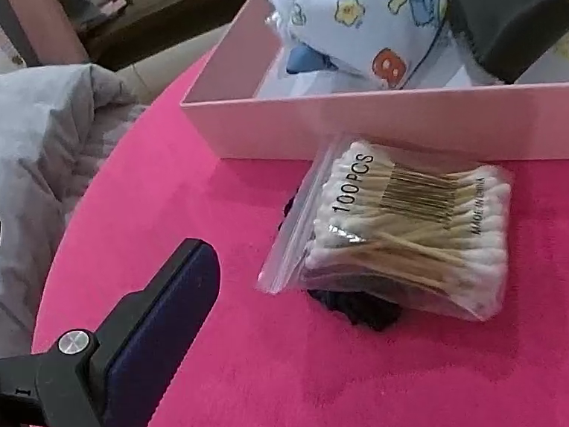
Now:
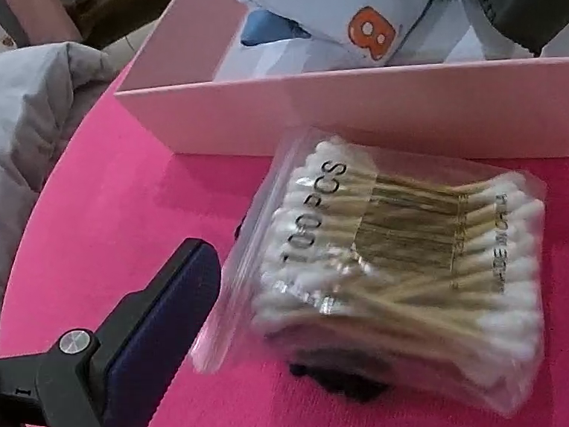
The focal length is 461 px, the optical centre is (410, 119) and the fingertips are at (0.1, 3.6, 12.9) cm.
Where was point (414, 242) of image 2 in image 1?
[423, 203]
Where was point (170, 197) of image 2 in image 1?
[218, 193]
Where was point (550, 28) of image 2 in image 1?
[520, 67]
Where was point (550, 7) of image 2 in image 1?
[520, 52]
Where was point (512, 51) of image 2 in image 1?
[492, 82]
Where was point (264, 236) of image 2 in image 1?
[315, 201]
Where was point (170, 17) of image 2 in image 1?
[223, 47]
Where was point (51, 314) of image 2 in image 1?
[97, 291]
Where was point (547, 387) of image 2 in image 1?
[514, 314]
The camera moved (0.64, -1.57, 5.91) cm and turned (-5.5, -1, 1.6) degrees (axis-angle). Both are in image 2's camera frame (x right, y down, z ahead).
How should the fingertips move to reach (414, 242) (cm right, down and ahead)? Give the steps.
Match in image 1: (423, 203)
Lens distortion: small
Corrected for the turn = (423, 203) rotated by (5.5, 1, -1.6) degrees = (433, 157)
Shift in y = 157 - 242 = -85 px
Pixels from centre = 157 - 119 = 38 px
Depth = (focal length · move down - pixels from centre · move ahead) / shift = (461 · (-1.57) - 38 · 5.91) / (-85) = (-723.77 - 224.58) / (-85) = -948.35 / (-85) = 11.2 cm
Right of the camera = (x - centre x) · depth / focal length = (414 - 410) · 11.2 / 461 = 0.1 cm
Down from the camera = (y - centre y) · depth / focal length = (242 - 119) · 11.2 / 461 = 3.0 cm
From the fingertips = (right, down, depth) - fingertips = (0.1, 3.0, 11.2) - (0.1, 3.6, 12.9) = (0.0, -0.6, -1.7) cm
Is that point where the fingertips would close? maybe
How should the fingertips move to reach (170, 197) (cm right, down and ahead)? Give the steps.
Match in image 1: (218, 193)
Lens distortion: too large to triangulate
Depth ≈ 18.9 cm
Right of the camera ≈ -11.0 cm
Down from the camera ≈ 3.6 cm
From the fingertips = (right, down, depth) - fingertips = (-11.0, 3.6, 18.9) - (0.1, 3.6, 12.9) = (-11.1, 0.0, 6.0) cm
Is that point where the fingertips would close? no
